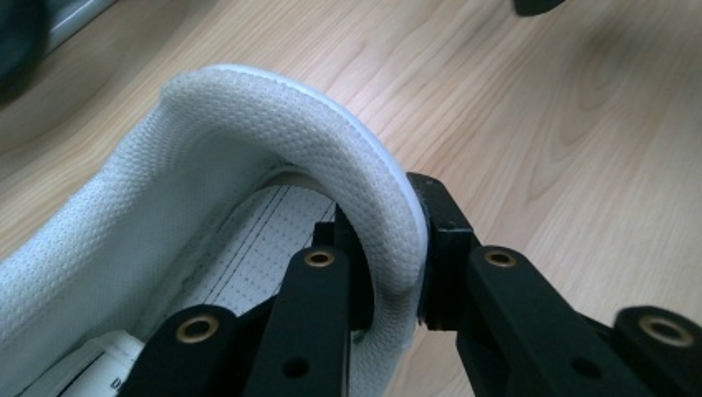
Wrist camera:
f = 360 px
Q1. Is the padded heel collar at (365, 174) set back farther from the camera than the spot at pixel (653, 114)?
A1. No

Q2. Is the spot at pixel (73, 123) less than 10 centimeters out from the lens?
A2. No

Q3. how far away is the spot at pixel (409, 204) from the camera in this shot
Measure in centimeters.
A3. 7.6 centimeters

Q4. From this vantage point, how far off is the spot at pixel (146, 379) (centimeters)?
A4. 4.6 centimeters

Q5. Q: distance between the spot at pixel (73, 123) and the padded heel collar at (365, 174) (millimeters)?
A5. 172 millimeters

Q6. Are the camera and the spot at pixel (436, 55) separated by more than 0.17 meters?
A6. Yes

